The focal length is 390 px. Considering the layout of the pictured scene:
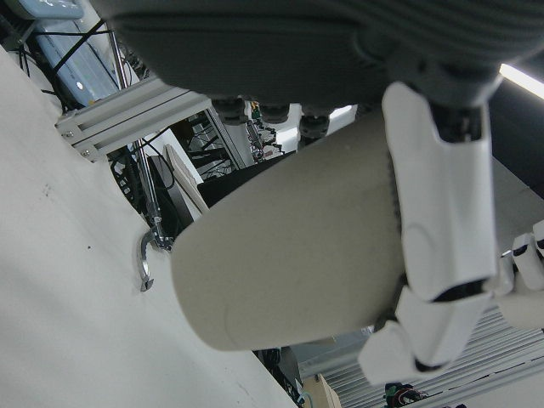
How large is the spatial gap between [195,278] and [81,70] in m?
0.732

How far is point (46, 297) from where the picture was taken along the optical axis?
0.375 meters

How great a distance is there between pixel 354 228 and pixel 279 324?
0.128ft

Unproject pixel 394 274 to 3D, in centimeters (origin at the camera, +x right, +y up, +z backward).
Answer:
(3.3, -2.0, -10.5)

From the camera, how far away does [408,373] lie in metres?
0.098

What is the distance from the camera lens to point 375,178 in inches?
4.02

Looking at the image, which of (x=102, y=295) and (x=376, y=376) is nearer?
(x=376, y=376)

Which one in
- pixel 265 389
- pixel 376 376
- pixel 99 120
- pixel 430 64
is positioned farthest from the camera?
pixel 265 389

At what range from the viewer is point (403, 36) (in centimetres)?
6.3

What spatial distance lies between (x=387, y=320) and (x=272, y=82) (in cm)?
6.7

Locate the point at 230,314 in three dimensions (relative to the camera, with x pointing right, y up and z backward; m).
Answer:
(-0.014, -0.036, -0.125)

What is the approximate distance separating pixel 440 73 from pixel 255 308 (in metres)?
0.083

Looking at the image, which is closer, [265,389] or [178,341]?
[178,341]

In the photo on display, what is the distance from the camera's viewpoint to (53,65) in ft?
2.157

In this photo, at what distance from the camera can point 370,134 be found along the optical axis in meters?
0.107

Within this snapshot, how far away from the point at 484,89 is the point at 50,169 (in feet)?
1.601

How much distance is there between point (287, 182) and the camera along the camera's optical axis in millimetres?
113

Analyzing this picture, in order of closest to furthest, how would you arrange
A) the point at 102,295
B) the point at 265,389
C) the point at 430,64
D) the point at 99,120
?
the point at 430,64 → the point at 102,295 → the point at 99,120 → the point at 265,389

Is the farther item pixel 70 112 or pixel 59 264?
pixel 70 112

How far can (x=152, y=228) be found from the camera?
641mm

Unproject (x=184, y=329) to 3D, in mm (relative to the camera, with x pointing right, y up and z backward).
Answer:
(-141, -201, -622)

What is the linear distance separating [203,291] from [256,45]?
0.263 feet

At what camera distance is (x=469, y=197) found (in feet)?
0.246
